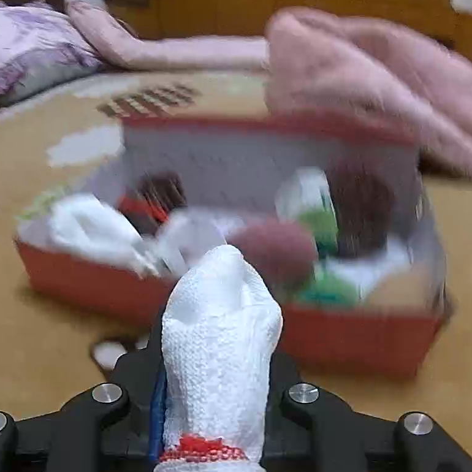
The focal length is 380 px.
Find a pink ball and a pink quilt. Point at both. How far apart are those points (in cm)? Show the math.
Pink ball: at (281, 251), depth ≈ 20.5 cm
Pink quilt: at (362, 66), depth ≈ 41.9 cm
Offset across the image ≈ 26.5 cm
Depth offset = 41.9 - 20.5 = 21.4 cm
Distance = √(offset across the image² + depth offset²) = √(26.5² + 21.4²) = 34.1 cm
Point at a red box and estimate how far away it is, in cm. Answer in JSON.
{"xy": [230, 163], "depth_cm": 33.5}
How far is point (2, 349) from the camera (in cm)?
21.7
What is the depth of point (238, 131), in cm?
31.6
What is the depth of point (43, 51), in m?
0.95
